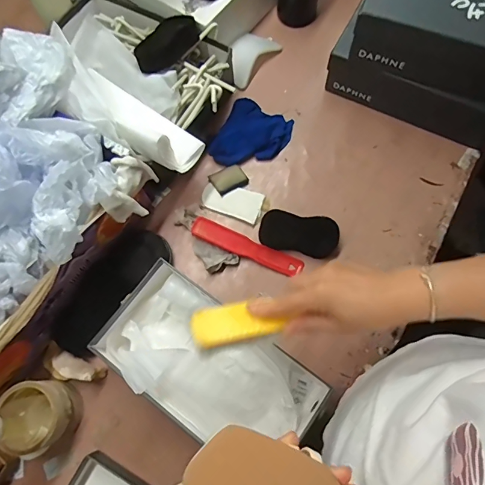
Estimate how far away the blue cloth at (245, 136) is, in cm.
69.9
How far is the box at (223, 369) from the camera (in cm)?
55.3
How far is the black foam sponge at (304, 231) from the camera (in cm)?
64.1
